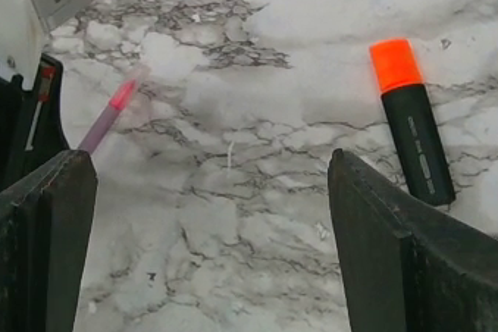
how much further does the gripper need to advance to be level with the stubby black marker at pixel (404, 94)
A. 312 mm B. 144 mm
B
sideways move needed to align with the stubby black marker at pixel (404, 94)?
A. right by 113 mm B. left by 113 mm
A
